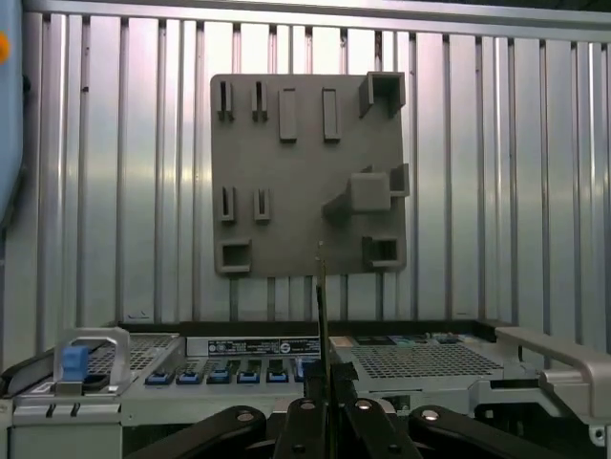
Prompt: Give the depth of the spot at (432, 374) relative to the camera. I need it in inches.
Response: 10.8 in

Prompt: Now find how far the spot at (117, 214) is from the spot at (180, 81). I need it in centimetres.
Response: 15.8 cm

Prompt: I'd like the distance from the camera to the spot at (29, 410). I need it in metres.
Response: 0.226 m

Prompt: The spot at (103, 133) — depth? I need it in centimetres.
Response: 39.7 cm

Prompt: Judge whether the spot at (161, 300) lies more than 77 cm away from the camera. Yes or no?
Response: no

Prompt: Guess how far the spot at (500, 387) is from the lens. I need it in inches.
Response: 10.6 in

